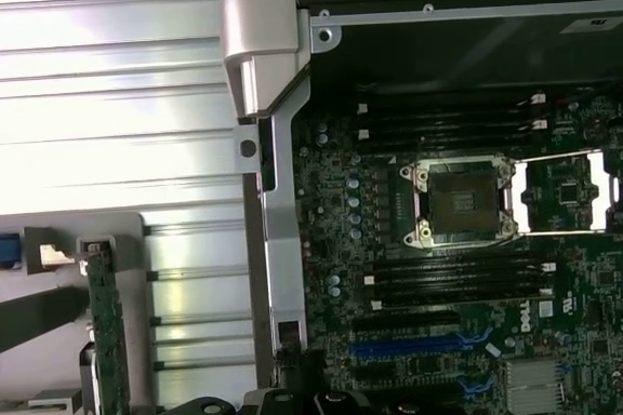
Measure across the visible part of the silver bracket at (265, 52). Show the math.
Real size ≈ 4.3 cm
Opposite edges: (222, 55), (309, 50)
Apparent size = √((309 - 222)² + (55 - 50)²) = 87 px
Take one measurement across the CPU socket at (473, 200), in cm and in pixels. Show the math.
Real size ≈ 7.9 cm
Opposite edges: (414, 204), (509, 199)
Apparent size = √((509 - 414)² + (204 - 199)²) = 95 px
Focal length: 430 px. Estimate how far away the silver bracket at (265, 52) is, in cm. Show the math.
Distance from the camera = focal length · real size / apparent size = 430 · 4.3 / 87 = 21.3 cm
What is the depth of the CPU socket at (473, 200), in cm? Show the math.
Distance from the camera = focal length · real size / apparent size = 430 · 7.9 / 95 = 35.8 cm
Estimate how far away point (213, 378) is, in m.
0.374
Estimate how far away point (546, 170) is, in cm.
35.5
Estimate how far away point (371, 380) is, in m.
0.358
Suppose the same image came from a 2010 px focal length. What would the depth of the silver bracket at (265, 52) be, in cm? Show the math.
Distance from the camera = focal length · real size / apparent size = 2010 · 4.3 / 87 = 99.3 cm
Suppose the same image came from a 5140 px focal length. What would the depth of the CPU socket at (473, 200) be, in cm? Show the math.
Distance from the camera = focal length · real size / apparent size = 5140 · 7.9 / 95 = 427.4 cm
